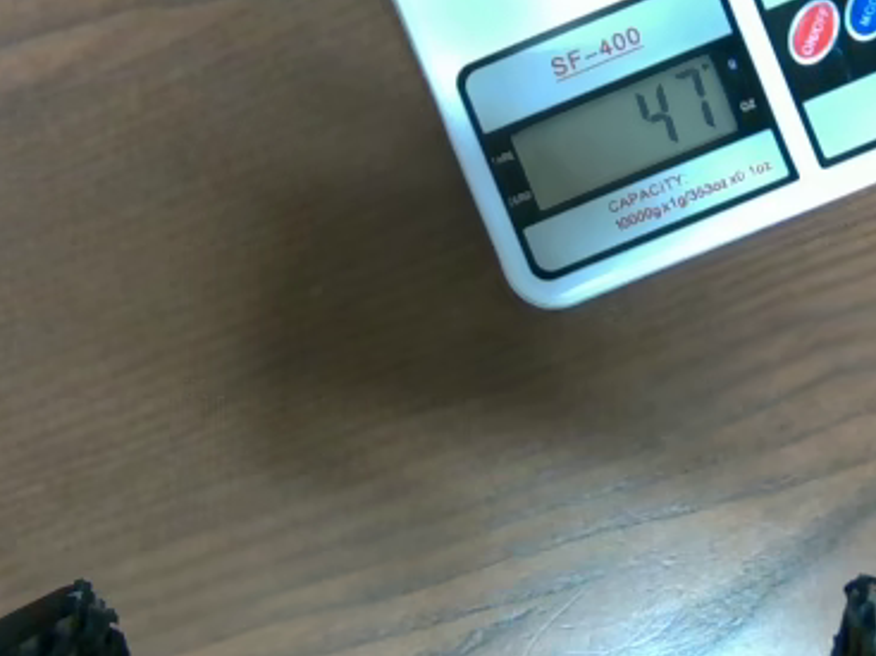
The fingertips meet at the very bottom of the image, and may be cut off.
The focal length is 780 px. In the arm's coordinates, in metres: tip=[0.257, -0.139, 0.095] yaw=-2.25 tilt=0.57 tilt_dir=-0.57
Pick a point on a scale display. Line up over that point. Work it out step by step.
Scale display: pixel (640, 125)
Where the gripper would land: (499, 546)
Error right in the image ≈ 0.034 m
Error up in the image ≈ 0.102 m
Image right, in the arm's axes = (cos(yaw), sin(yaw)) = (cos(-2.25), sin(-2.25)) = (-0.628, -0.778)
Image up, in the arm's axes = (-sin(yaw), cos(yaw)) = (0.778, -0.628)
Move = error right × image right + error up × image up = 0.034 × (-0.628, -0.778) + 0.102 × (0.778, -0.628) = (0.058, -0.091) m
New position = tip + move = (0.257, -0.139) + (0.058, -0.091) = (0.315, -0.230) m
Distance to move = √(0.058² + (-0.091)²) = 0.108 m
Already lined up (within 0.02 m)? 0.108 ≥ 0.02, so no
